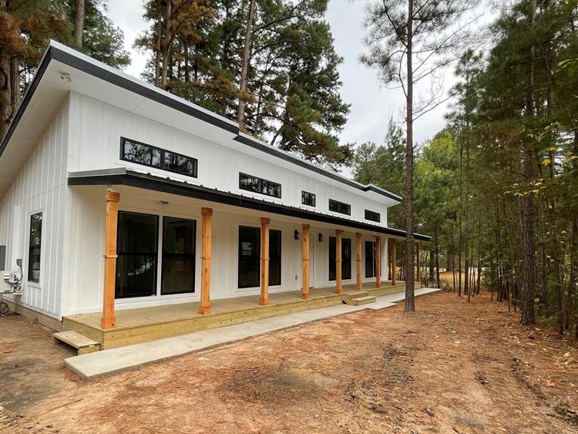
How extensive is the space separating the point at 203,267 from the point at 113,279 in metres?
1.52

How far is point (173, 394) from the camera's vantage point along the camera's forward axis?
294cm

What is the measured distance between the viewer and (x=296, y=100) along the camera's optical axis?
14559mm

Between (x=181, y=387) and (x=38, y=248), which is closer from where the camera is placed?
(x=181, y=387)

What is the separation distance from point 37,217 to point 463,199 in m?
14.6

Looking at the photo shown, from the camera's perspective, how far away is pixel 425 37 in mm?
9092

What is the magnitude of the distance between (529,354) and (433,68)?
24.6 feet

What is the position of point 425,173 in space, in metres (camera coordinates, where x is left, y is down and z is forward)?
(-9.17, -2.75, 21.27)

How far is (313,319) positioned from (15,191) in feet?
28.6

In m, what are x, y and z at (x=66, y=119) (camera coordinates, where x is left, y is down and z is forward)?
(4.01, -1.72, 5.60)

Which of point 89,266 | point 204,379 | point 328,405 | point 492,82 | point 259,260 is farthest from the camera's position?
point 259,260

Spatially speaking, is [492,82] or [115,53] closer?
[492,82]

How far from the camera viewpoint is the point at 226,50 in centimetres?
1544

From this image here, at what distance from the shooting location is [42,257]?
5936 mm

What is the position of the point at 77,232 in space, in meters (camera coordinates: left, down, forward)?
(3.75, 0.30, 5.32)

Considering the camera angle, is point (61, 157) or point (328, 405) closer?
point (328, 405)

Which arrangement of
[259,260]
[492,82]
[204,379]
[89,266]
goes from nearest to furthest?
[204,379] → [89,266] → [492,82] → [259,260]

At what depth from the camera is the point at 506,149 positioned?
8.09 m

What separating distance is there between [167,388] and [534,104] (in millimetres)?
8811

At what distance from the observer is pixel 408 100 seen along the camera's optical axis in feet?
30.2

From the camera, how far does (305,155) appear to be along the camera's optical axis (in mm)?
16027

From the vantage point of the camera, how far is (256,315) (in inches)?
256

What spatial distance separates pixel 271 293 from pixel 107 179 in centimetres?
578
